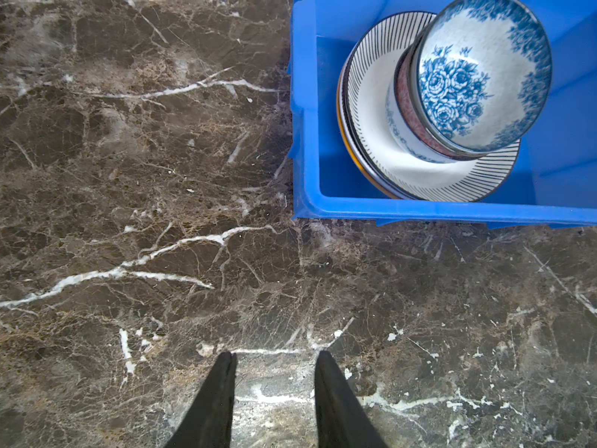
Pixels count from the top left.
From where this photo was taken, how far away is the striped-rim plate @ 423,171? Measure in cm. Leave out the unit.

29.2

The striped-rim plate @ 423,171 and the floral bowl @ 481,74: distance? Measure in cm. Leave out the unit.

9.4

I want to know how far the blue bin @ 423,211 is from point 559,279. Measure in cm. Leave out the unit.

30.2

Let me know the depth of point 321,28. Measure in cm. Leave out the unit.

30.8

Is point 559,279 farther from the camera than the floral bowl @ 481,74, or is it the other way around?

point 559,279

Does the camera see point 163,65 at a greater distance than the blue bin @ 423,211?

Yes.

